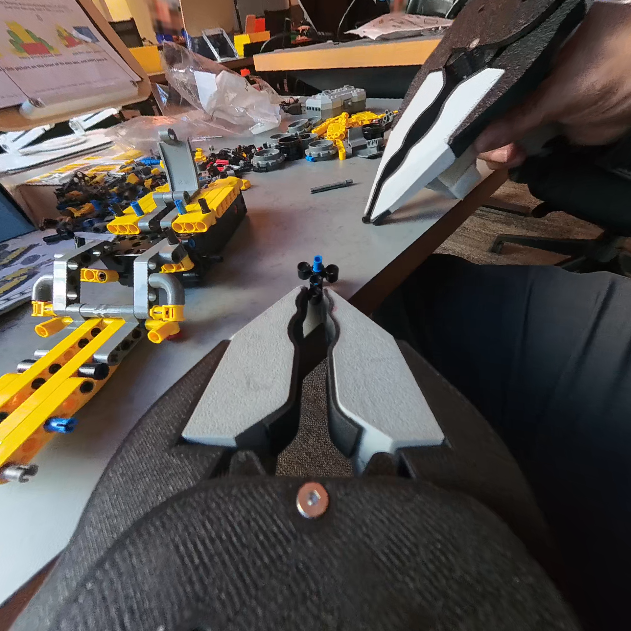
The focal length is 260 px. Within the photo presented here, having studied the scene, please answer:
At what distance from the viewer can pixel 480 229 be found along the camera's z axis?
138.0 centimetres

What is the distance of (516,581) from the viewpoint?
0.134ft

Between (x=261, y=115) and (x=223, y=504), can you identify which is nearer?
(x=223, y=504)

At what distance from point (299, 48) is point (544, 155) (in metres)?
0.737

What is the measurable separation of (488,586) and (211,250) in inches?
7.62

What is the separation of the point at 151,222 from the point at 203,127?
336 millimetres

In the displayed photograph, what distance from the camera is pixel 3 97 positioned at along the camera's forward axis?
35.0 cm

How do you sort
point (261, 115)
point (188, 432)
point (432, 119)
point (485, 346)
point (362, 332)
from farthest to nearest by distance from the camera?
1. point (261, 115)
2. point (485, 346)
3. point (432, 119)
4. point (362, 332)
5. point (188, 432)

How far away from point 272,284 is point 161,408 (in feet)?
0.353

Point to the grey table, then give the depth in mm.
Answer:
(290,218), 226 mm

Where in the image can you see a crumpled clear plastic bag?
(218,88)

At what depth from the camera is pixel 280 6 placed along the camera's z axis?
4.748 metres

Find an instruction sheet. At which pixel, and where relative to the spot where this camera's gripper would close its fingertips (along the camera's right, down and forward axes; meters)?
[58,51], offset (-0.404, -0.400, 0.264)

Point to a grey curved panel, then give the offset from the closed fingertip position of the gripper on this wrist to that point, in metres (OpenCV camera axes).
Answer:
(179,164), offset (-0.097, -0.093, 0.037)

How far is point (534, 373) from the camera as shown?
0.218m

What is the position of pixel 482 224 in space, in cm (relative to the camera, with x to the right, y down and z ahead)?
(88.6, -48.5, 140.6)

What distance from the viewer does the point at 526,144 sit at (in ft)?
0.652

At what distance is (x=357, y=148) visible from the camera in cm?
32.9

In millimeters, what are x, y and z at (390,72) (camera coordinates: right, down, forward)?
(154, -498, 542)

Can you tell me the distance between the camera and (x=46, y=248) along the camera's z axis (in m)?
0.227

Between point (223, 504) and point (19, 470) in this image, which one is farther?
point (19, 470)
